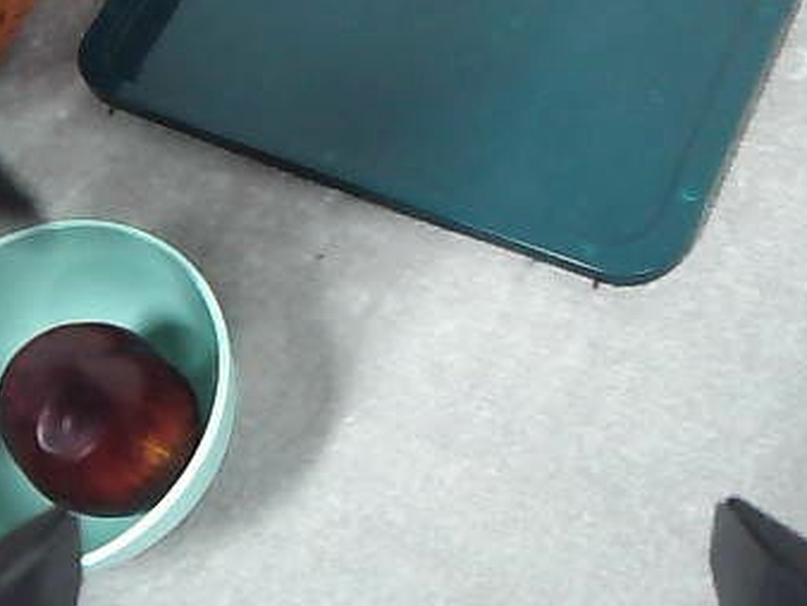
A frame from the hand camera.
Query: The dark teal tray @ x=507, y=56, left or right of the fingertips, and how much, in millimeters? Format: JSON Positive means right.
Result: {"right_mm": 44}
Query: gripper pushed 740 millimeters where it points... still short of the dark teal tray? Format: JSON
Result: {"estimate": false}
